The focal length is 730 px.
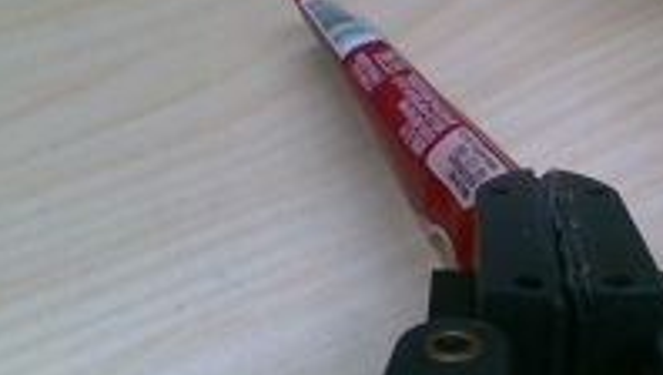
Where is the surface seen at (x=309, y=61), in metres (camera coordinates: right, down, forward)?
(-0.005, -0.035, 0.211)

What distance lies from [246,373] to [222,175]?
0.053 meters

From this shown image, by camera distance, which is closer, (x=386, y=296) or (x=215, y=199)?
(x=386, y=296)

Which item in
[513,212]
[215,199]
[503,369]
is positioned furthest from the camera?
[215,199]

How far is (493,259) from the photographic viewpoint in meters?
0.085

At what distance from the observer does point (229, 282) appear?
172mm

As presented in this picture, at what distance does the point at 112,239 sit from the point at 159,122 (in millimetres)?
36

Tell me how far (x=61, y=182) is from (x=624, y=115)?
0.475 feet

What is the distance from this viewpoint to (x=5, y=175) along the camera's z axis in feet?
0.655

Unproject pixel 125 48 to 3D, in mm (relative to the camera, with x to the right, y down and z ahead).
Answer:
(-57, -39, 223)

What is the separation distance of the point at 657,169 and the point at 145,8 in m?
0.156

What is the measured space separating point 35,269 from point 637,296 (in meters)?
0.146

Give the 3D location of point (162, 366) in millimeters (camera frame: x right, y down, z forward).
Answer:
(-35, 38, 163)

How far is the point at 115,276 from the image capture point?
0.178m

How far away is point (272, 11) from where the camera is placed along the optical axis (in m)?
0.225

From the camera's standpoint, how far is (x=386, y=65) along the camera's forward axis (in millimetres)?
175

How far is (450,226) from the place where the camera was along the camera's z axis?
129mm

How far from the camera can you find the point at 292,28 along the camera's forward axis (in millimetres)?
219

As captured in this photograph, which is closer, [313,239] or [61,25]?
[313,239]

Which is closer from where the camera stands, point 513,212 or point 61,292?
point 513,212

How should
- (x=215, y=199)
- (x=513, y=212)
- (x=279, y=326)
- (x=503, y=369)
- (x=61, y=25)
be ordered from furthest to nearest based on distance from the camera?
(x=61, y=25) > (x=215, y=199) > (x=279, y=326) > (x=513, y=212) > (x=503, y=369)

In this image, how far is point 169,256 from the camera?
179mm

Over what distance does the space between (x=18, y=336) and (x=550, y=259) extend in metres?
0.130
